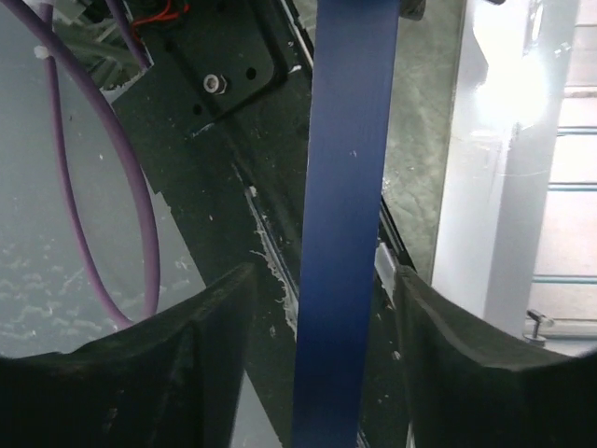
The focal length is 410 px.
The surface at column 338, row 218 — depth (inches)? Somewhere near 4.3 in.
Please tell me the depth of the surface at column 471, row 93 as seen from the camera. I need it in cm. About 17.9 cm from the camera.
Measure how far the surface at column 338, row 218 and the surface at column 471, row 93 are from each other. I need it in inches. Approximately 4.5 in.
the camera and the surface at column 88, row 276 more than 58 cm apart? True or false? False
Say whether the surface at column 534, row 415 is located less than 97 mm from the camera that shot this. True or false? True
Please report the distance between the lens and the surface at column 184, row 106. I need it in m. That's 0.245 m.
